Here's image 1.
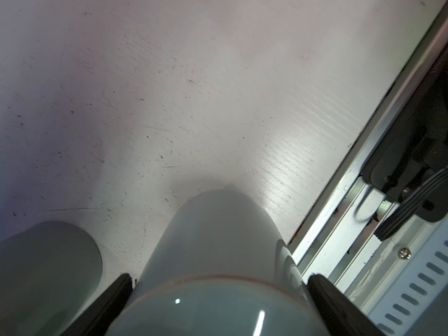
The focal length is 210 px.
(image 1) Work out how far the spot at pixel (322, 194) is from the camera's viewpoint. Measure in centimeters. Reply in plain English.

I'd estimate 17.4 cm.

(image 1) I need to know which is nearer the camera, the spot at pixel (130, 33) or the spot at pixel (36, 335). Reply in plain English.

The spot at pixel (36, 335) is closer.

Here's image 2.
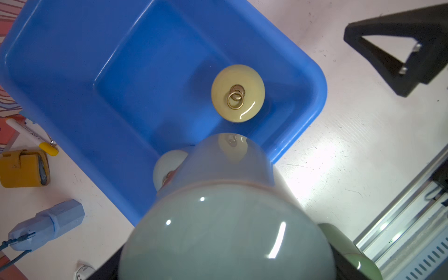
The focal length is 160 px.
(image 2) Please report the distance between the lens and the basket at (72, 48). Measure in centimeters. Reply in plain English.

I'd estimate 27.7 cm.

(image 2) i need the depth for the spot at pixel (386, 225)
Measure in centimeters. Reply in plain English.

30.4 cm from the camera.

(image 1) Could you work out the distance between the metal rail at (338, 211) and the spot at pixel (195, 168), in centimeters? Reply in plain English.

Just about 12.4 cm.

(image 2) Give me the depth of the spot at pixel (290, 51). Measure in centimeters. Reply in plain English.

Close to 19.1 cm.

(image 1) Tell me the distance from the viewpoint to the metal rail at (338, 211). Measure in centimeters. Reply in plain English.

It's about 17.6 cm away.

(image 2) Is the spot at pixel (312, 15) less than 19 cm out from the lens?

No.

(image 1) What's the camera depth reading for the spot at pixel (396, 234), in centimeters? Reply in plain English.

Looks like 17.5 cm.

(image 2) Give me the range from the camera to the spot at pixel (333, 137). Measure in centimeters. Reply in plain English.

Somewhere near 30.7 cm.

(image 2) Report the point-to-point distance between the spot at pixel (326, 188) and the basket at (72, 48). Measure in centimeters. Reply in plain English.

Roughly 53.2 cm.

